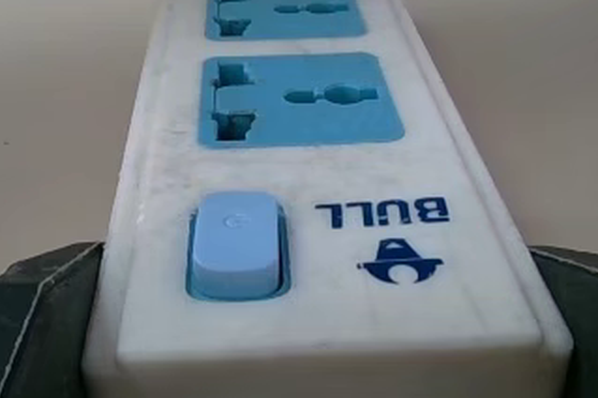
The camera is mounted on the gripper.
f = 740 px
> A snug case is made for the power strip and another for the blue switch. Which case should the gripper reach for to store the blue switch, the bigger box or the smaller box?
the smaller box
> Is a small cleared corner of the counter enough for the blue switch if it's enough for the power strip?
yes
